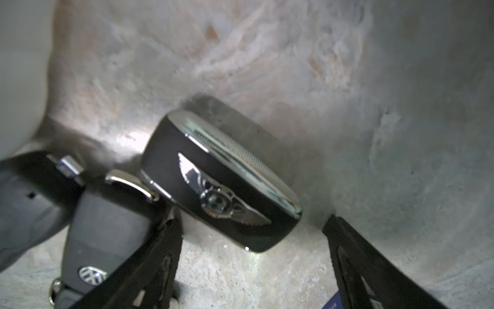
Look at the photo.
Prompt: TCP to the black car key near (52, 188), side/vertical/depth components?
[1] left: 3.1 in / up: 1.8 in / back: 0.3 in [2] right: 3.1 in / down: 1.8 in / back: 0.3 in [3] left: 3.1 in / down: 1.8 in / back: 0.3 in [4] right: 3.1 in / up: 1.8 in / back: 0.3 in
Response: [1]

